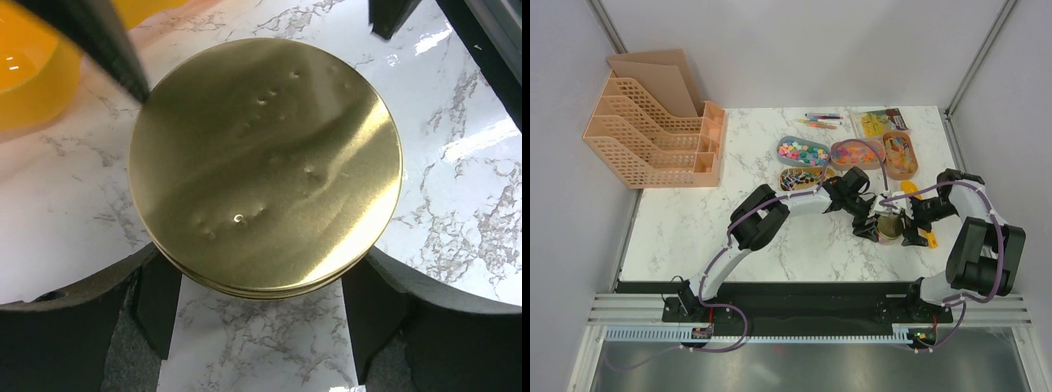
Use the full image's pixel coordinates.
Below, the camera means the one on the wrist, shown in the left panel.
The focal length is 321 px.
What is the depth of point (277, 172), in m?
0.091
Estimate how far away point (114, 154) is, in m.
0.163
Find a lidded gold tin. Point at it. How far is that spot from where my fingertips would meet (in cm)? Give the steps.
Where the fingertips would meet: pixel (262, 237), depth ≈ 14.9 cm
Lidded gold tin: pixel (265, 163), depth ≈ 9.2 cm
Forward = object depth − fingertip depth = 9.2 − 14.9 = -5.7 cm
Right of the fingertips ≈ 0.2 cm
Down from the fingertips ≈ -2.8 cm
Straight-line distance = √(forward² + right² + down²) = √((-5.7)² + 0.2² + (-2.8)²) = 6.4 cm
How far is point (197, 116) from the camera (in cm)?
9.6
